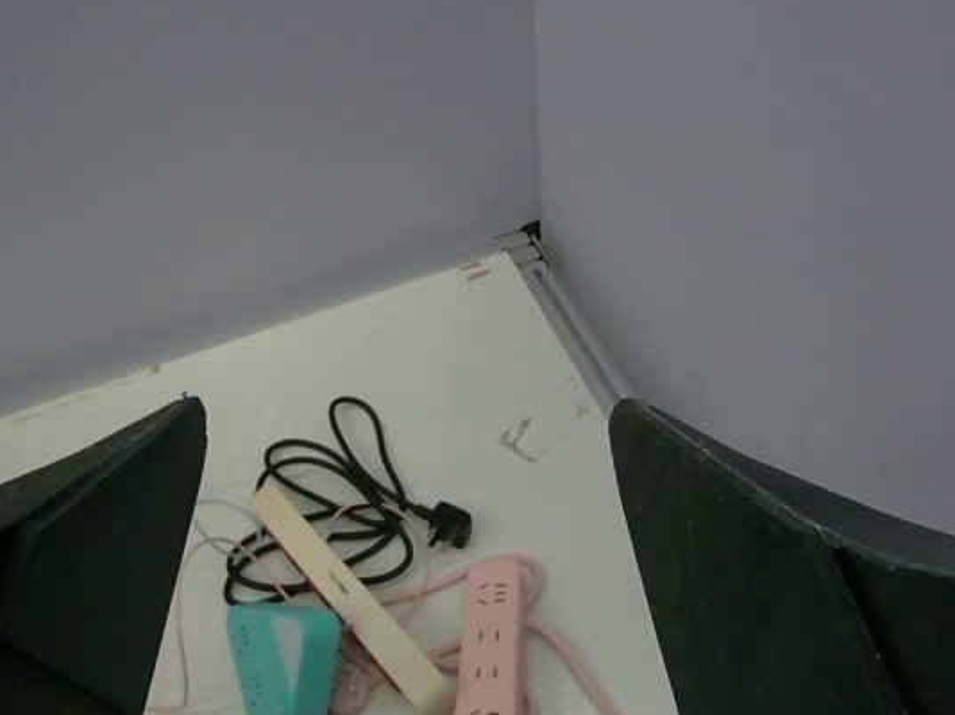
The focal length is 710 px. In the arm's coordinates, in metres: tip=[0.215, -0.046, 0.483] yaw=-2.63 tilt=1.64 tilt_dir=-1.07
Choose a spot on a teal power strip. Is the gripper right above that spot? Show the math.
Teal power strip: pixel (285, 646)
Where the gripper would land: below the image
Offset right in the image ≈ -0.162 m
Offset up in the image ≈ 0.094 m
Image right, in the arm's axes = (cos(yaw), sin(yaw)) = (cos(-2.63), sin(-2.63)) = (-0.872, -0.490)
Image up, in the arm's axes = (-sin(yaw), cos(yaw)) = (0.490, -0.872)
Move = offset right × image right + offset up × image up = -0.162 × (-0.872, -0.490) + 0.094 × (0.490, -0.872) = (0.187, -0.003) m
New position = tip + move = (0.215, -0.046) + (0.187, -0.003) = (0.402, -0.049) m
Length of the move = √(0.187² + (-0.003)²) = 0.187 m
Lined up (within 0.02 m)? 0.187 ≥ 0.02, so no
